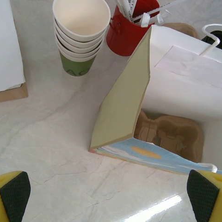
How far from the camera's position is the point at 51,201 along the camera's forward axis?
0.348 metres

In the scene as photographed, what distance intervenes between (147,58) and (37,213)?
13.50 inches

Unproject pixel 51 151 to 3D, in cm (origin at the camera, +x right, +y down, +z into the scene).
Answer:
(-12.3, 8.3, 37.2)

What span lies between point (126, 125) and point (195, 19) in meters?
0.567

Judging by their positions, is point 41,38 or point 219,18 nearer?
point 41,38

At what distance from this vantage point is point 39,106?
1.281 feet

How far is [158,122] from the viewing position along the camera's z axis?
0.373 metres

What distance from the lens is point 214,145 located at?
336 millimetres

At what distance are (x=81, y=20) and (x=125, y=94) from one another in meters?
0.182

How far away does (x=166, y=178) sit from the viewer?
415 mm

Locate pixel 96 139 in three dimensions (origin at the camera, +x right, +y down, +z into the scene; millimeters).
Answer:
(-24, 47, 301)

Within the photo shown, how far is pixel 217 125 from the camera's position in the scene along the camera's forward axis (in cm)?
34.0

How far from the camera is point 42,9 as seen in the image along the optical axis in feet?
1.490

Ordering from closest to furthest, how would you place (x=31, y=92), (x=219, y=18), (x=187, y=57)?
(x=187, y=57) < (x=31, y=92) < (x=219, y=18)

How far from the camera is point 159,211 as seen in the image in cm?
39.2

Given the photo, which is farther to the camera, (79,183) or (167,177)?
(167,177)

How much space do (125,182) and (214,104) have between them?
9.23 inches
